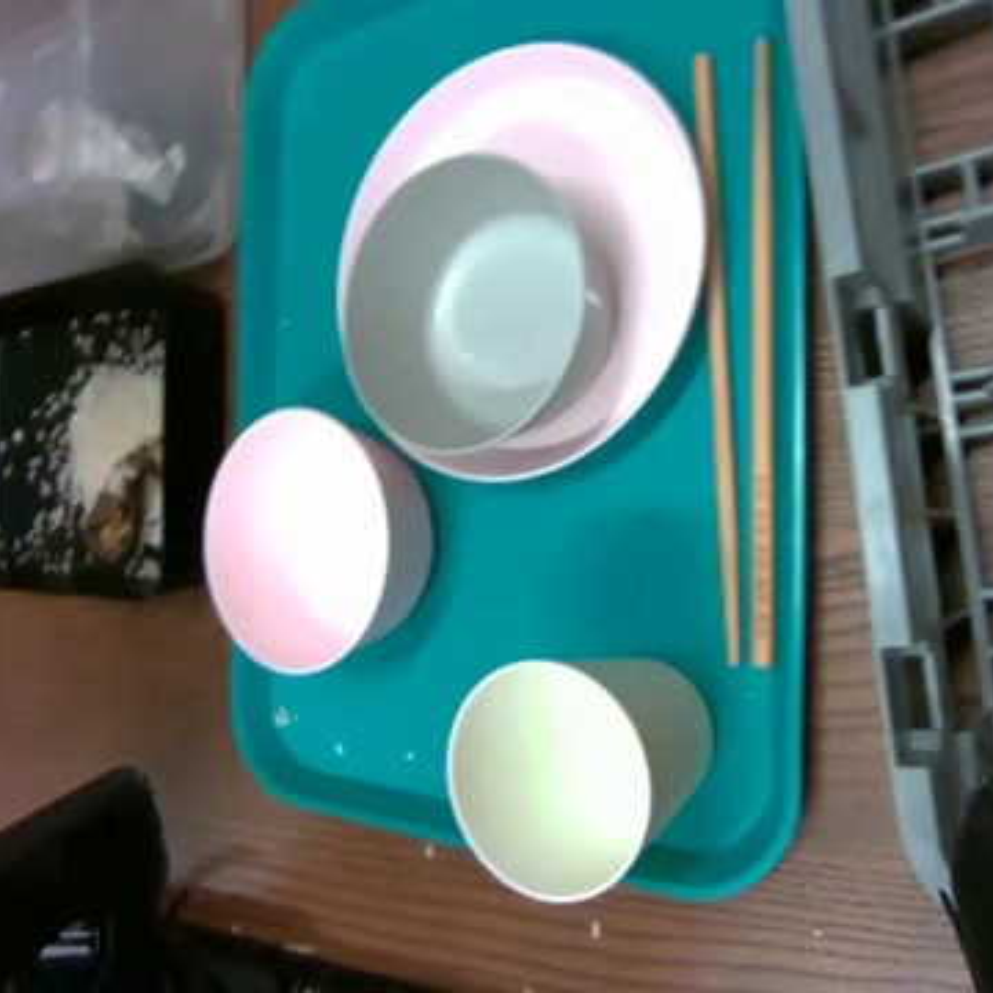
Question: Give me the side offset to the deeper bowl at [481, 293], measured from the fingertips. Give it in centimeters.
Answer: left by 4 cm

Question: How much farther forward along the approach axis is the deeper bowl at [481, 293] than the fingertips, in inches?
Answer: about 13 in

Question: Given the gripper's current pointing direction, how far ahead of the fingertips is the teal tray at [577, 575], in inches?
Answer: about 10 in

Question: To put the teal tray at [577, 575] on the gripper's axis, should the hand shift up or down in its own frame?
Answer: down

